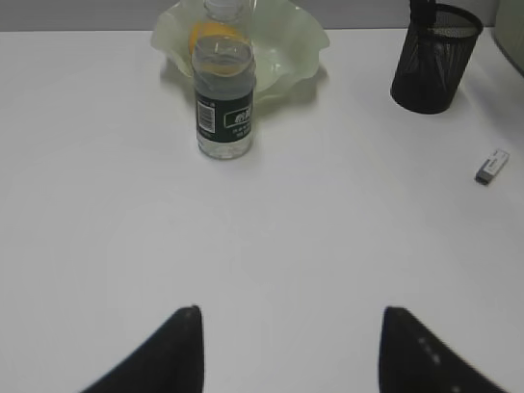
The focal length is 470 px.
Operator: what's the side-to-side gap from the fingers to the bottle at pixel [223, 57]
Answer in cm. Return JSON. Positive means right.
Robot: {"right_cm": -5.6}
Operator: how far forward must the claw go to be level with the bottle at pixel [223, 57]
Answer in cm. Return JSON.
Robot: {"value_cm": 35.2}
